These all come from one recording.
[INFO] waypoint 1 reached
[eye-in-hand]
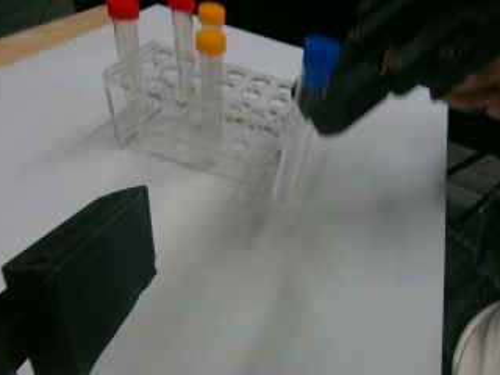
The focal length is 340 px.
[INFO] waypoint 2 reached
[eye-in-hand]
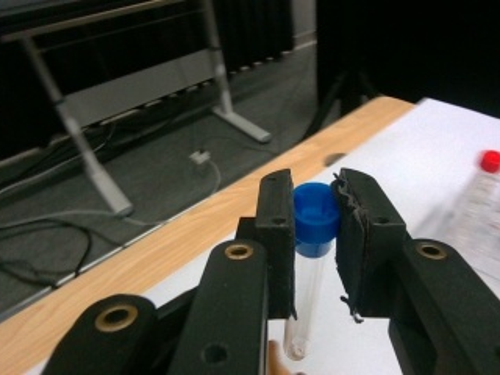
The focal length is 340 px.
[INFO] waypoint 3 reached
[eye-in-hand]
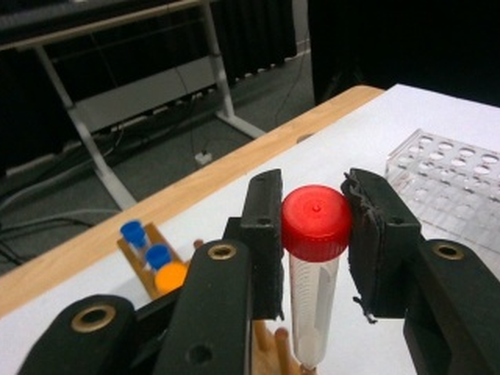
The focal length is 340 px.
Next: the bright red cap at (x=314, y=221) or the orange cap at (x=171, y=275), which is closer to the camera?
It's the bright red cap.
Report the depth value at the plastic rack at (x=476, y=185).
Maybe 0.313m.
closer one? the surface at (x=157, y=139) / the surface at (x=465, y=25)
I'd say the surface at (x=465, y=25).
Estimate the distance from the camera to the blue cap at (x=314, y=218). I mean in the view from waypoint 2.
Close to 0.090m.
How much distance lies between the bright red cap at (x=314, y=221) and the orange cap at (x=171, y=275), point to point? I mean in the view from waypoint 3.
About 0.155m, straight-line.
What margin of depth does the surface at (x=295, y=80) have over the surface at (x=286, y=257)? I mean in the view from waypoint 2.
Approximately 2.157m.
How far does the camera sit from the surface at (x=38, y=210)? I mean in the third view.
It's roughly 1.638m from the lens.
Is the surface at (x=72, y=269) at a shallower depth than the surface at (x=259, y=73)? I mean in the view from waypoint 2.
yes
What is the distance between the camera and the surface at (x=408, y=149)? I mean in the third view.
Estimated at 0.365m.
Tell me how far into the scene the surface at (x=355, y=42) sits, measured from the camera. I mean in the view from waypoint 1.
The surface at (x=355, y=42) sits about 0.181m away.
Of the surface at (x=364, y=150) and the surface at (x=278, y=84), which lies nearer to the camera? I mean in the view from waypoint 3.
The surface at (x=364, y=150), by the look of it.
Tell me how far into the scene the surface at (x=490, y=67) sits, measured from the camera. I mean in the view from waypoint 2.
That's 0.945m.
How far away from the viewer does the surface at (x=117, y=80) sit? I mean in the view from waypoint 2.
The depth is 1.539m.
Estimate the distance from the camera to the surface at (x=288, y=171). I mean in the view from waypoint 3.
0.499m, roughly.
